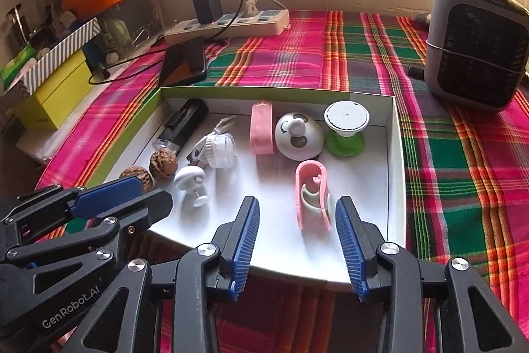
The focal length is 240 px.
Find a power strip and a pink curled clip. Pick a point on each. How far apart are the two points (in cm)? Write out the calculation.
Power strip: pixel (269, 22), depth ≈ 36.6 cm
Pink curled clip: pixel (311, 175), depth ≈ 17.1 cm
Difference across the image ≈ 22.8 cm
Depth difference = 36.6 − 17.1 = 19.5 cm
Straight-line distance = √(difference across the image² + depth difference²) = √(22.8² + 19.5²) = 30.0 cm
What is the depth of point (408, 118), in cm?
22.0
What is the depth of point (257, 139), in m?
0.189
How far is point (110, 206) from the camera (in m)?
0.124
